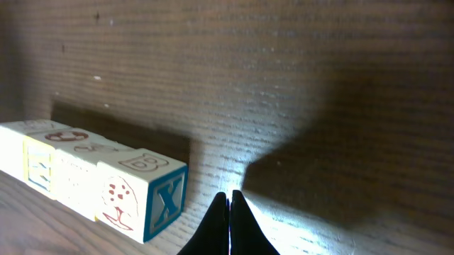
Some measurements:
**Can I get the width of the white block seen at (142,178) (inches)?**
1.5 inches

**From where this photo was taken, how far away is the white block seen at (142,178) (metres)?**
0.094 metres

